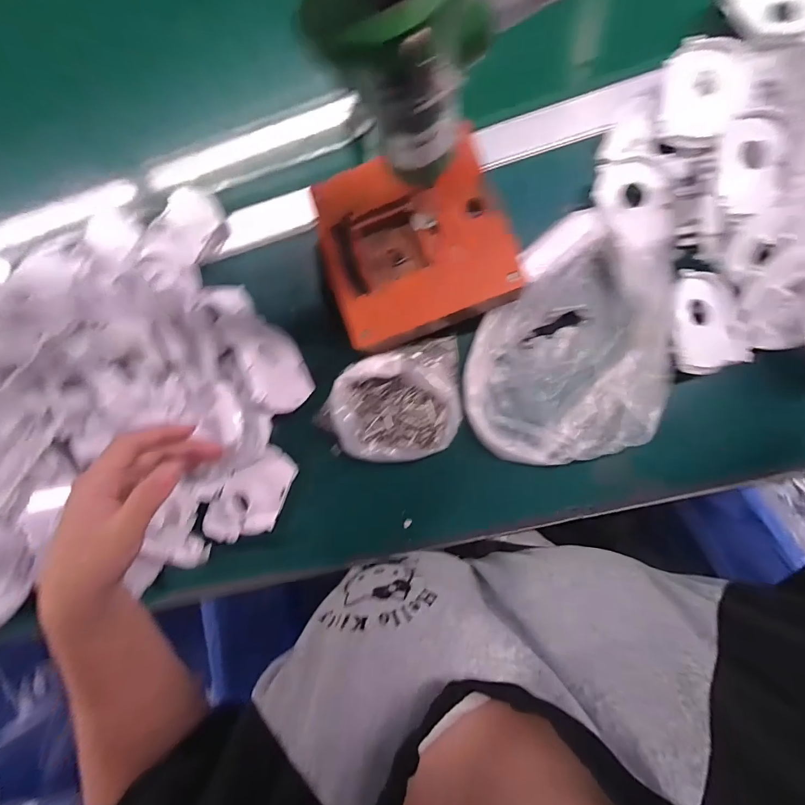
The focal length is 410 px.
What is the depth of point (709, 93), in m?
0.347
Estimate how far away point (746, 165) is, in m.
0.336
